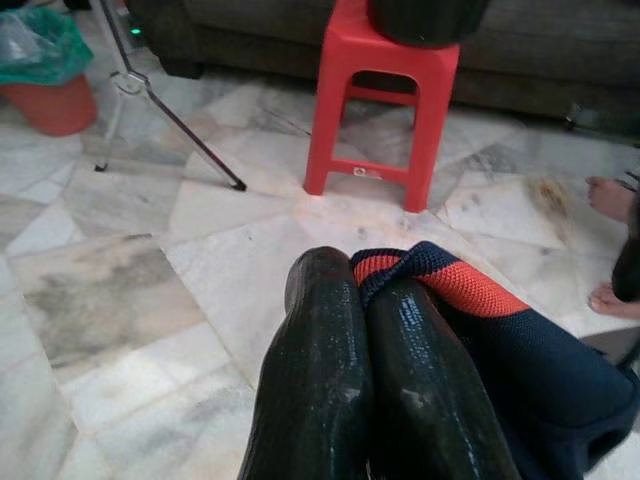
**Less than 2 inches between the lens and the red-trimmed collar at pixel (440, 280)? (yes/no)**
no

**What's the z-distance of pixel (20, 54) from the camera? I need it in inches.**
about 39.9 inches

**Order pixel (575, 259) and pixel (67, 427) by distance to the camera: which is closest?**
pixel (67, 427)

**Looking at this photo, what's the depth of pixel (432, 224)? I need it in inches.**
about 42.1 inches

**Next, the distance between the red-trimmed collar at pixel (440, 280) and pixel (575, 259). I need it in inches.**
about 45.0 inches

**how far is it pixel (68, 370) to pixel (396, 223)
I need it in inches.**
about 32.0 inches

